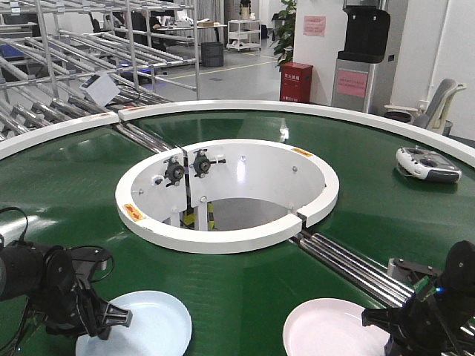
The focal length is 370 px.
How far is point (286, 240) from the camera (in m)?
0.846
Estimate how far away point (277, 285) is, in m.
0.731
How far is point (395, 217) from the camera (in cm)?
95.2
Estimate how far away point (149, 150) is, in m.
1.354
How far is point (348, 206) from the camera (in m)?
0.999
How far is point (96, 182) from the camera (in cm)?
113.9
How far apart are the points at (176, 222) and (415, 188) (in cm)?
80.2
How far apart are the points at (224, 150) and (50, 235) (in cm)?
64.1
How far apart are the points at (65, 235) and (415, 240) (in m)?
0.839
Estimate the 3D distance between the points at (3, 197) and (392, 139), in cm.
142.4
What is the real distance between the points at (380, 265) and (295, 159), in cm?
51.5
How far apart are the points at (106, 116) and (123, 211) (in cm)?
82.6
